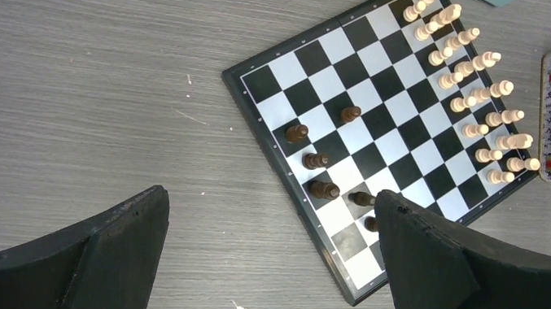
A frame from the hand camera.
Euclidean distance, fingertips → the checkered board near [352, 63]?
Answer:
27.5 cm
left or right of the jaws: the dark pawn near [323, 189]
Answer:
right
Give me the depth of the dark pawn near [323, 189].
Answer:
32.6 cm
